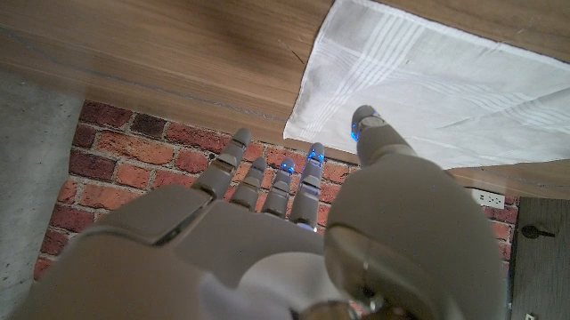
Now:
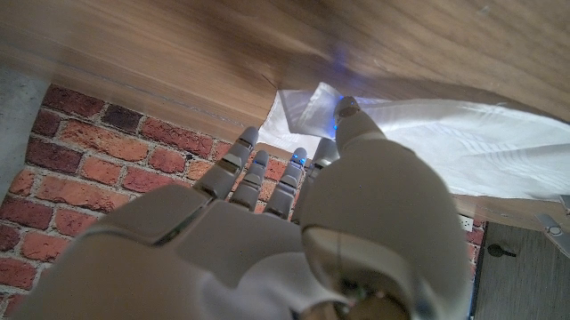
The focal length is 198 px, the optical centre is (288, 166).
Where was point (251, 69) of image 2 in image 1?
[282, 47]
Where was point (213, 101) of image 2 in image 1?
[238, 92]
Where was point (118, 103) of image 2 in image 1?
[144, 111]
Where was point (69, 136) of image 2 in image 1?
[103, 146]
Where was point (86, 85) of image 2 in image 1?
[118, 96]
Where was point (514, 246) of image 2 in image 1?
[552, 226]
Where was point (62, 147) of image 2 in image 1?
[99, 156]
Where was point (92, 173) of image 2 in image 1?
[125, 179]
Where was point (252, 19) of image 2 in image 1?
out of view
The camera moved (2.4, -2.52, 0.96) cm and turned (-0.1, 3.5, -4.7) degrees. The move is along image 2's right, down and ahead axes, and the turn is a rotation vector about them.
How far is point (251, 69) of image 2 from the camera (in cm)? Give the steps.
Match in image 1: (282, 47)
Lens distortion: small, but non-square pixels can throw off triangulation
Depth ≈ 17.4 cm
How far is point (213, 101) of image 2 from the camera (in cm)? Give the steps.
Match in image 1: (238, 92)
Lens distortion: small
Without the rotation = (238, 92) rotated by (0.1, -3.5, 4.7) degrees = (231, 86)
Disparity in x = 231 - 213 = 18 px
Pixels from centre = 231 - 288 = -57 px
Depth = (focal length · move right - pixels from centre · move ahead) / disparity = (198 · 2.4 - (-57) · 0.96) / 18 = (475.2 - (-54.72)) / 18 = 529.92 / 18 = 29.4 cm
